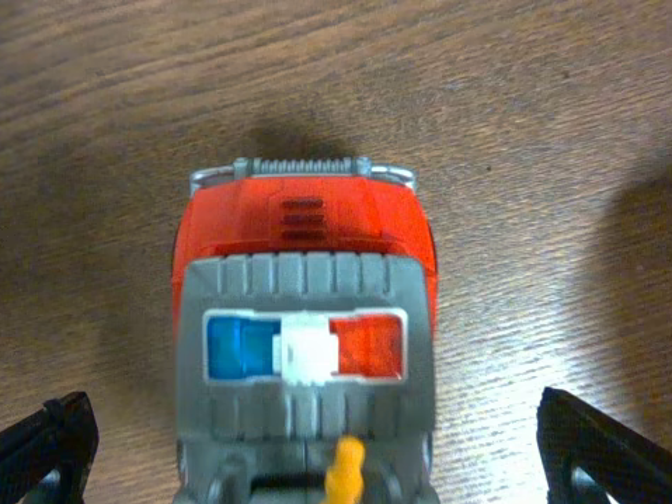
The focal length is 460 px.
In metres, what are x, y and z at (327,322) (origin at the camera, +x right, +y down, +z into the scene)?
(-0.001, 0.010, 0.066)

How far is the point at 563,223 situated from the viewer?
142 millimetres

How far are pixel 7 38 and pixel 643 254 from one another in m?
0.200

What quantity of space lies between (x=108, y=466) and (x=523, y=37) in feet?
0.593

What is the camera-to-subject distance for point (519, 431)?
145mm

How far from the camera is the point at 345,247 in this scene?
81 mm

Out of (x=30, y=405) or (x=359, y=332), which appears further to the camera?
(x=30, y=405)

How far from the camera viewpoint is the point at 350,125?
0.135m

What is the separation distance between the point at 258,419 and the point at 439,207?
9.2 cm

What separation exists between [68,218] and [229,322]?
0.305ft

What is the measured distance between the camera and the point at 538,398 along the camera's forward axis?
144 millimetres

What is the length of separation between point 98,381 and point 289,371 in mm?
97

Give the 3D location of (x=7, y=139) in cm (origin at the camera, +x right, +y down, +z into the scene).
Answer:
(-9.7, -3.3, 12.7)

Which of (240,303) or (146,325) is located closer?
(240,303)

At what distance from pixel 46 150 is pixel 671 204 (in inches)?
7.39

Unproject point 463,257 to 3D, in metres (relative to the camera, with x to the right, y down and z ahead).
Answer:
(0.038, 0.002, 0.140)

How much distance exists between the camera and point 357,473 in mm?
61

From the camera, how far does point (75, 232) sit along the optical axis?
130 millimetres

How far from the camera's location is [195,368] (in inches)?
2.59

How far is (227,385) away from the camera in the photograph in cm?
6.5

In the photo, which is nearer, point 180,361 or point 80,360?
point 180,361
